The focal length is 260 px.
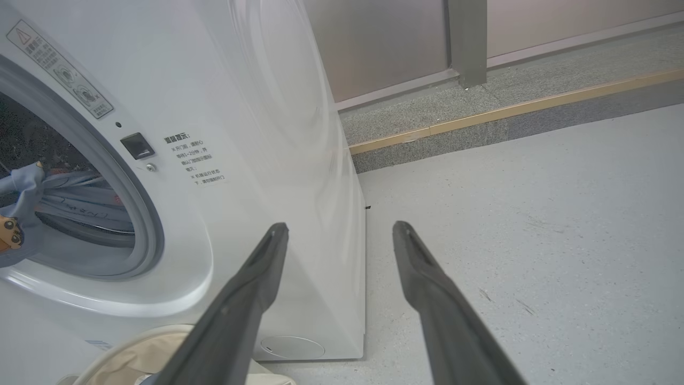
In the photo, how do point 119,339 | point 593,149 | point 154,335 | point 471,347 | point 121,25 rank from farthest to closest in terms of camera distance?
point 593,149 > point 119,339 > point 154,335 > point 121,25 > point 471,347

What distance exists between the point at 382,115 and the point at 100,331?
1.031m

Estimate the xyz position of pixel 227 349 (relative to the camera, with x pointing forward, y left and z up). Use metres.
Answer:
(0.062, 0.026, -0.037)

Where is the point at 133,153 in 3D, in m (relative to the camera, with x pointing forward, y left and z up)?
(0.248, 0.197, 0.036)

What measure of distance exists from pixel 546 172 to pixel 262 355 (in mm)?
838

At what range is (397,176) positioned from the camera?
92.0 centimetres

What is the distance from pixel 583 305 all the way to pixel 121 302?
80.5 cm

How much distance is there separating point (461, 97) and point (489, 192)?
428 millimetres

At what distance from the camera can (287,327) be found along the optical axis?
0.404 meters

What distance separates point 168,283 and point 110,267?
0.094m

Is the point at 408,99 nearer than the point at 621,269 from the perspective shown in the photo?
No

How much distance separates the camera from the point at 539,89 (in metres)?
0.854

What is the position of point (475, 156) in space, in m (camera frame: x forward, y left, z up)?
(0.872, -0.452, 0.115)

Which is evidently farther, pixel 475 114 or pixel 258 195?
pixel 475 114

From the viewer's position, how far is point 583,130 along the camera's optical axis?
810 millimetres

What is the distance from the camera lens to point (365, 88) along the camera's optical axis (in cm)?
117.5

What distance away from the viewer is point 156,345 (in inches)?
17.20

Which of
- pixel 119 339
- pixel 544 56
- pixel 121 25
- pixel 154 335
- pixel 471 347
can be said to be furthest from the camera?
pixel 544 56

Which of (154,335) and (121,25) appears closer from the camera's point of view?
(121,25)

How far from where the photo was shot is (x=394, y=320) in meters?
0.539

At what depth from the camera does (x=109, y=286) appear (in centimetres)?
42.1

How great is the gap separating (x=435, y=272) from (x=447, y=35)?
3.994 ft

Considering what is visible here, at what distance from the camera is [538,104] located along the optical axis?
0.811m
